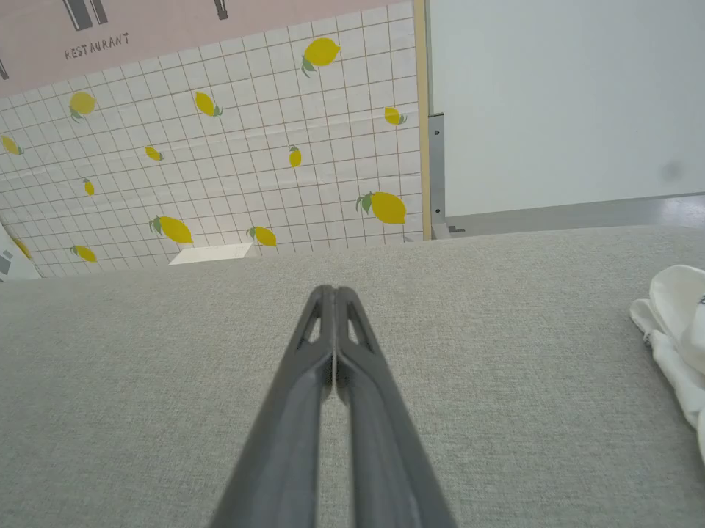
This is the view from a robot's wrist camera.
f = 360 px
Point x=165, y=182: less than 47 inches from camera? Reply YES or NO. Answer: YES
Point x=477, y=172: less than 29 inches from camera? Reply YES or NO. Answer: NO
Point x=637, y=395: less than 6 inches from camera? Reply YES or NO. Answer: NO
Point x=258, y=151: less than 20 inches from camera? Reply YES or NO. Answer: NO
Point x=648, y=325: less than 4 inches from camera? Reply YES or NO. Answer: NO
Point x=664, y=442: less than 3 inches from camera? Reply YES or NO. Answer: NO
